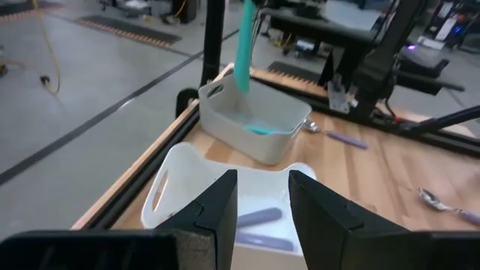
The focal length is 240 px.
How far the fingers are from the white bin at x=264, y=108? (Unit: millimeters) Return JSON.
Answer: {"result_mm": 427}
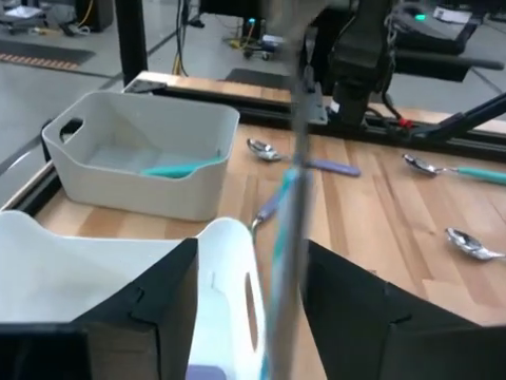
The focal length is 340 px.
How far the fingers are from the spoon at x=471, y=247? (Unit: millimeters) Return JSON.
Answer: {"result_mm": 364}
